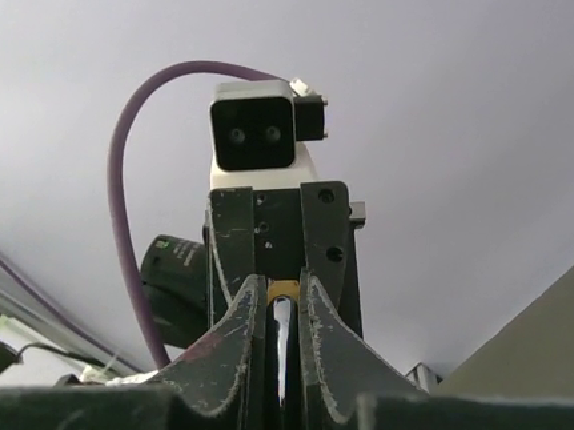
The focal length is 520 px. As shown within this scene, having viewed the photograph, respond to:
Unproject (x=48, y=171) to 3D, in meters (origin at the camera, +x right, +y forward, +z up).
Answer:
(-0.315, 0.696, 0.058)

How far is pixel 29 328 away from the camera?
0.772 meters

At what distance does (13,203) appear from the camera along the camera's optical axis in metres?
0.720

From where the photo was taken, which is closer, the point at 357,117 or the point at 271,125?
the point at 271,125

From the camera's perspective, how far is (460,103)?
0.608 meters

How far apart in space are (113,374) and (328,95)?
510 millimetres

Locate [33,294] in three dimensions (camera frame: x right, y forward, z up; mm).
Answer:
(-368, 766, -116)

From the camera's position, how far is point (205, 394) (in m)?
0.071

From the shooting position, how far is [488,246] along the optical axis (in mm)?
673

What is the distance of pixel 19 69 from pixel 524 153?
0.627 m

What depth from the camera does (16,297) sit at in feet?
2.472

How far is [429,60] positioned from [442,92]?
0.133 ft

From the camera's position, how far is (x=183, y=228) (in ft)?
2.323

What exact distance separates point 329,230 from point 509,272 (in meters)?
0.534

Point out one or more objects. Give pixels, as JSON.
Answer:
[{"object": "silver shackle", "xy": [284, 350]}]

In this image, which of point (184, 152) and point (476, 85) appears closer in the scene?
point (476, 85)

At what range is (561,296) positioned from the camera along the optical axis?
604mm

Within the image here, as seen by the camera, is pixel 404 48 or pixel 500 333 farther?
pixel 500 333
